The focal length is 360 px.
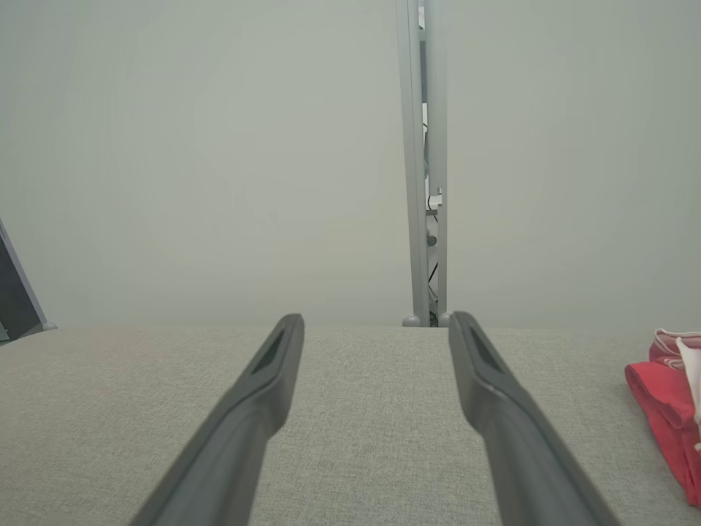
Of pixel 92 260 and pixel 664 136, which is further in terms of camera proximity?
pixel 92 260

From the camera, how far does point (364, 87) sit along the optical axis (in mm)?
606

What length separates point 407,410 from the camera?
300mm

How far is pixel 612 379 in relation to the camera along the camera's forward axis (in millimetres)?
310

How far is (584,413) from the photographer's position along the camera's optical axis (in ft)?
0.905

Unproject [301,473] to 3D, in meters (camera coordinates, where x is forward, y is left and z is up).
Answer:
(0.255, 0.035, -0.149)

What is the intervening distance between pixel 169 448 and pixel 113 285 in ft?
2.355

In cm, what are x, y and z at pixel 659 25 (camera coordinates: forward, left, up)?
(48.0, -45.5, 35.0)

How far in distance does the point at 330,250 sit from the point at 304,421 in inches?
17.73

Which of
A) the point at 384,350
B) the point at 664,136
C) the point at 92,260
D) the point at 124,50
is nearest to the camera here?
the point at 384,350

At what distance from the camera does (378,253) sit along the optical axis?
705 mm

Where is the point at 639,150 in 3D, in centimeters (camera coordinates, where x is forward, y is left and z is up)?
(54.4, -46.7, 18.2)

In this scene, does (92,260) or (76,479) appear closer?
(76,479)

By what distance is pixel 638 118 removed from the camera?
0.529m

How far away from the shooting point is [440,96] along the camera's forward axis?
1.927 ft

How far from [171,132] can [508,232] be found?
665 mm

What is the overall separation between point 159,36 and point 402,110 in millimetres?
454

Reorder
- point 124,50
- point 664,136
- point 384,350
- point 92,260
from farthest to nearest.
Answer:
point 92,260 → point 124,50 → point 664,136 → point 384,350

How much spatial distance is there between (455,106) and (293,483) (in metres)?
0.580

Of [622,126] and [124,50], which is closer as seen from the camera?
[622,126]

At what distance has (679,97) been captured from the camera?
19.84 inches

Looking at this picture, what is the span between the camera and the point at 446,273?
0.703 m

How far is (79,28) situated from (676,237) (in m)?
1.131
